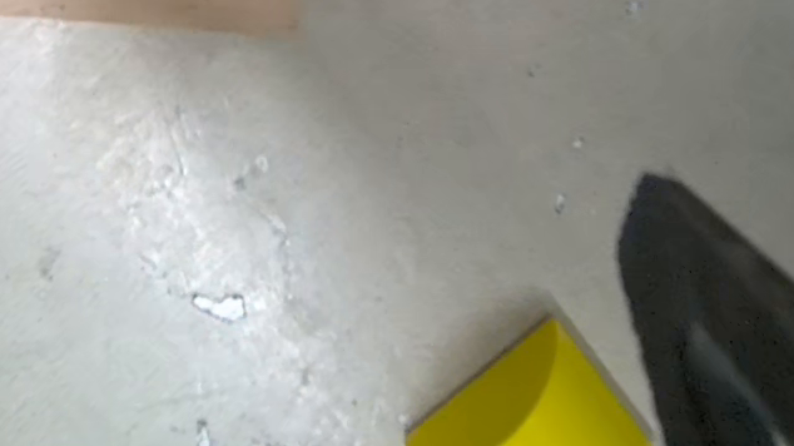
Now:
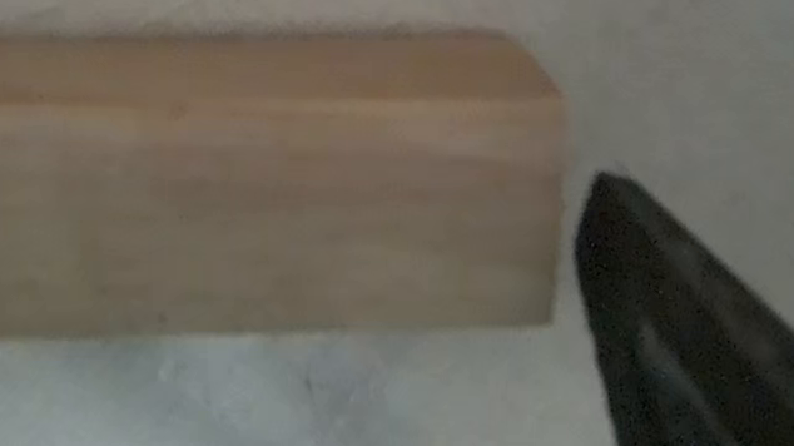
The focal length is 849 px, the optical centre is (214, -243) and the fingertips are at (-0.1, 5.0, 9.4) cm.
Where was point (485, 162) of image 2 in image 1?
out of view
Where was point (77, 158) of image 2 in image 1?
out of view
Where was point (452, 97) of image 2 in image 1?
out of view
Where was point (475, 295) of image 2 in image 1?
[251, 6]
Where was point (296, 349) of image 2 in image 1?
[148, 38]
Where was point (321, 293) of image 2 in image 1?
out of view
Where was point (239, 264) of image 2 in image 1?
out of view
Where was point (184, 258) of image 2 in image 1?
out of view
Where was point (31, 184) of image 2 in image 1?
out of view
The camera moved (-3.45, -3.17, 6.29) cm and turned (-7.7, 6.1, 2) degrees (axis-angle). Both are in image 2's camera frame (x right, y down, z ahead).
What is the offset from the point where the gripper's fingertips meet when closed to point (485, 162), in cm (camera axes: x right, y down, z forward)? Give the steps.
Same point in image 1: out of view, so can't triangulate
Estimated depth ≈ 8.6 cm
Right of the camera ≈ 2.7 cm
Down from the camera ≈ 3.8 cm
Offset = (right, down, depth) − fingertips = (2.7, 3.8, 8.6) − (-0.1, 5.0, 9.4) = (2.8, -1.2, -0.8) cm
If I closed now, would that point be between the fingertips? maybe
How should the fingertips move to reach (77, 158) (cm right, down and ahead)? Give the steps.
Same point in image 1: out of view, so can't triangulate
Estimated depth ≈ 8.4 cm
Right of the camera ≈ -1.4 cm
Down from the camera ≈ 3.7 cm
Offset = (right, down, depth) − fingertips = (-1.4, 3.7, 8.4) − (-0.1, 5.0, 9.4) = (-1.3, -1.3, -1.0) cm
If I closed now, would that point be between the fingertips? maybe
